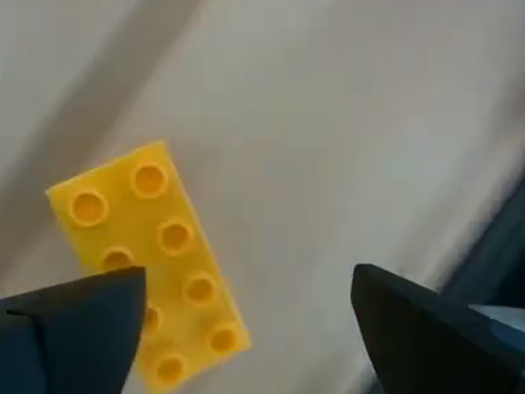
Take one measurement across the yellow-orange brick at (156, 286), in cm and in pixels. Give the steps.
Physical size: about 6.8 cm
Endpoints: (103, 165), (195, 373)
Apparent size = sqrt((195 - 103)^2 + (373 - 165)^2) = 227 px
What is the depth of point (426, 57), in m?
0.16
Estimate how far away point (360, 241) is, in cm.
16.5
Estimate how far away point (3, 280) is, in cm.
13.2
